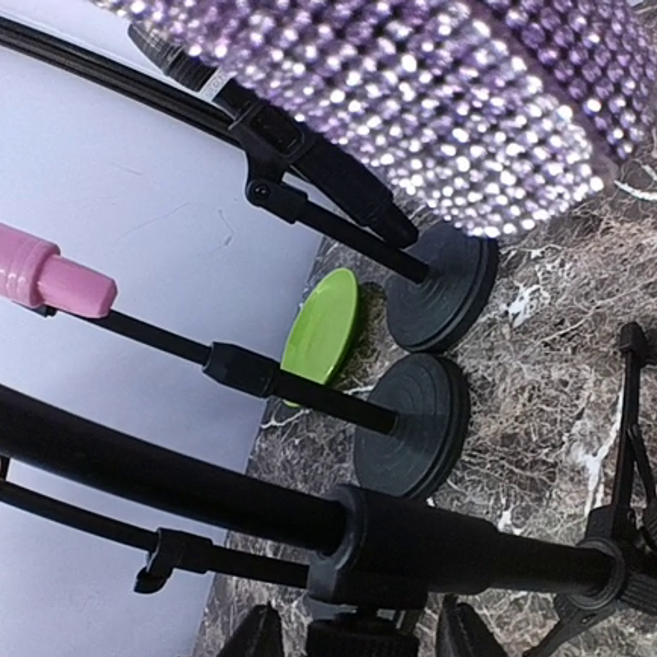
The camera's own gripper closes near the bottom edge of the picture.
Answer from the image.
(1) The stand seen at (x=441, y=286) right of the gripper?
Solution: Yep.
(2) For this image, determine the depth of the stand seen at (x=441, y=286). I need it in metres. Round it.
Solution: The depth is 0.35m.
